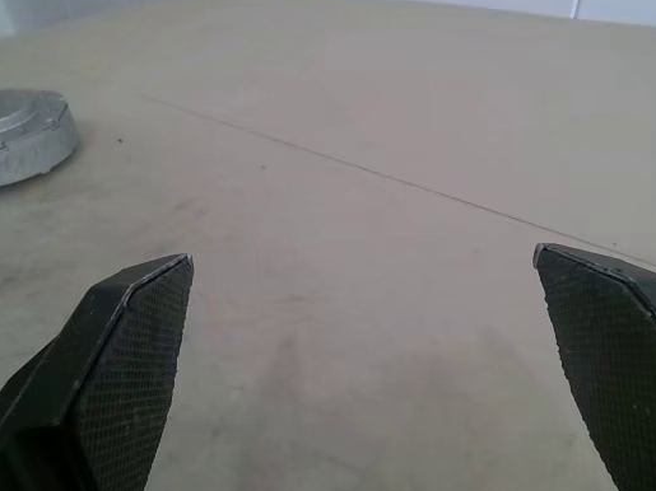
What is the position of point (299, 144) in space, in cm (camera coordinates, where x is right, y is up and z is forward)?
(-1.8, 6.6, 32.4)

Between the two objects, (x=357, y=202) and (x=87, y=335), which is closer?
(x=87, y=335)

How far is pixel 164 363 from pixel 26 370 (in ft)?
0.082

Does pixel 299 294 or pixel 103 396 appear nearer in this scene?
pixel 103 396

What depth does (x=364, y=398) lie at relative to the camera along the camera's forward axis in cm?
17.3

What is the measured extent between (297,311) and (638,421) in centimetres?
14.9

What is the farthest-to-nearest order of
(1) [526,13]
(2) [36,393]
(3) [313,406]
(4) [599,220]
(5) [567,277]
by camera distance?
(1) [526,13]
(4) [599,220]
(3) [313,406]
(5) [567,277]
(2) [36,393]

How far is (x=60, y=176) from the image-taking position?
320 millimetres

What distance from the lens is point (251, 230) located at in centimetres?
25.6

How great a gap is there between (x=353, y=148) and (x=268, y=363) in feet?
0.553

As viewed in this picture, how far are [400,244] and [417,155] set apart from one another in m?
0.084

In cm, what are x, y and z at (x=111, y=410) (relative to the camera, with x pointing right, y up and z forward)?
(-2.8, -2.2, 6.5)

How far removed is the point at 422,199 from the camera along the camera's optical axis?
0.865 feet

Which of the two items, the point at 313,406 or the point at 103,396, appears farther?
the point at 313,406

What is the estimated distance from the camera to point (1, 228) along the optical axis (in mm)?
279

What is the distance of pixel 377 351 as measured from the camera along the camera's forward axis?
18.8 cm

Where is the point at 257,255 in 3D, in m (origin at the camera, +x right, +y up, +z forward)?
(-0.034, -0.004, 0.240)

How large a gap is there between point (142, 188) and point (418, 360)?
0.656ft

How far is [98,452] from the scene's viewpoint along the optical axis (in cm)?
6.2

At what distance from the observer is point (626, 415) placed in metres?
0.074

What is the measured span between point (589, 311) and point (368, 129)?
0.863 feet

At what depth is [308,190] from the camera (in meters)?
0.281

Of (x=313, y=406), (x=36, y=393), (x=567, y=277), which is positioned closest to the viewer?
(x=36, y=393)
